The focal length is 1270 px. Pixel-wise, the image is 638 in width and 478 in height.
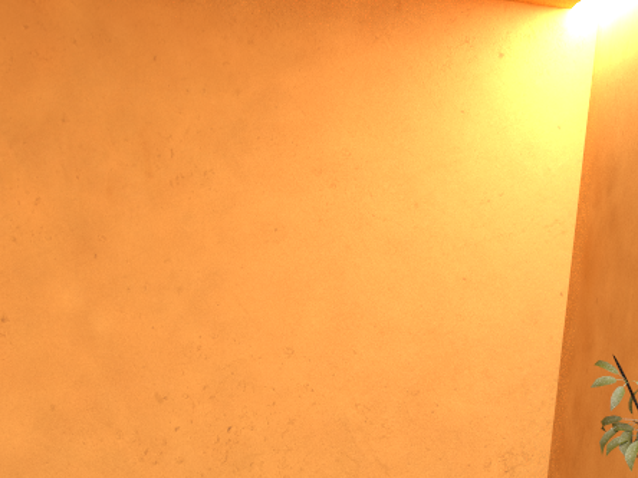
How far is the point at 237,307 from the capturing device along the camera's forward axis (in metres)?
5.49

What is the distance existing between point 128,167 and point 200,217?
0.38 metres

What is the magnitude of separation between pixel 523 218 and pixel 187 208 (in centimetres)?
146

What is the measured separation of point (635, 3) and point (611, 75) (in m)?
0.35

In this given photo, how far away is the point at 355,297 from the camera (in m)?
5.51

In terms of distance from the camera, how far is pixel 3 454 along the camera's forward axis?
17.7ft

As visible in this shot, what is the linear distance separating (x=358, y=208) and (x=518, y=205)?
698 millimetres

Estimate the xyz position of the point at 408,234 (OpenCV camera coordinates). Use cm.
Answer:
(39, -2, 554)

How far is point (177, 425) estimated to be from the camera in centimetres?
546

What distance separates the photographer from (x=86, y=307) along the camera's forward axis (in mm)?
5453

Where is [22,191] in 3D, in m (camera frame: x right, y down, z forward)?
(-1.27, -0.20, 5.46)

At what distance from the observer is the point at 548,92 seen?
5.60 metres

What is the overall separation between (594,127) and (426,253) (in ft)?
2.95

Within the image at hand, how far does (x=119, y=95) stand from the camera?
18.0 ft

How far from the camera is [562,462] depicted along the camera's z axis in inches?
209

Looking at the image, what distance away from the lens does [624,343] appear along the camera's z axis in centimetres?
465

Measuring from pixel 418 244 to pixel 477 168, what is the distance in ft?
1.39

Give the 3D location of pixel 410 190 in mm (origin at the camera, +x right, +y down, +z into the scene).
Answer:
(397, -213, 5548)
